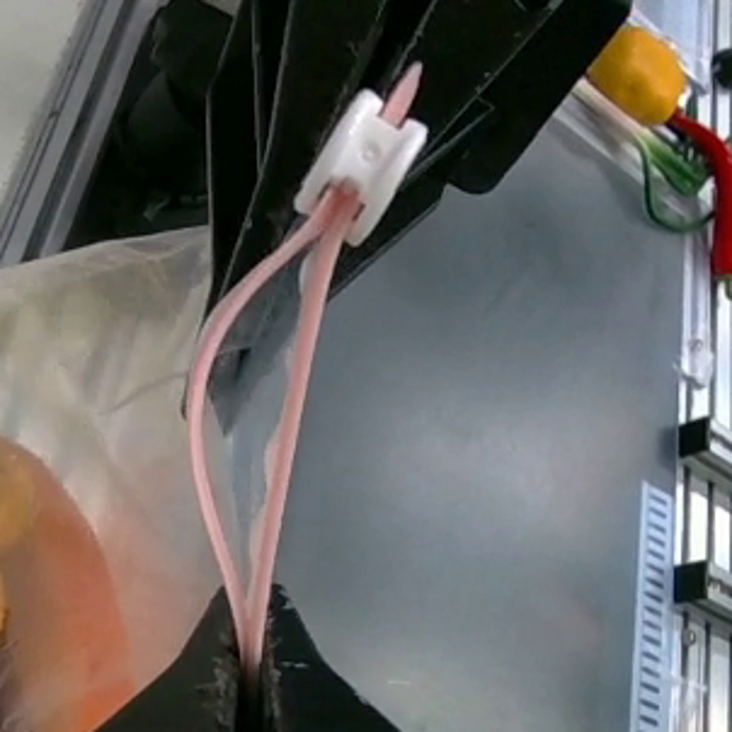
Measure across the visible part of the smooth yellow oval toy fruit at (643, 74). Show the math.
True size ≈ 6.1 cm
Opposite edges: (617, 106), (667, 47)
Size in the image = √((667 − 617)² + (106 − 47)²) = 77 px
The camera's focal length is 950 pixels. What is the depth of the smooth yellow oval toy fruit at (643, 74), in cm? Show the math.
Depth = focal length × true size ÷ size in the image = 950 × 6.1 ÷ 77 = 75.3 cm
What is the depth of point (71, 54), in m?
0.53
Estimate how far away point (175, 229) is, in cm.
51.1
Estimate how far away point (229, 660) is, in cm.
11.1
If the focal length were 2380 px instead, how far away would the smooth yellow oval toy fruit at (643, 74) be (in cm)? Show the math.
Depth = focal length × true size ÷ size in the image = 2380 × 6.1 ÷ 77 = 188.5 cm
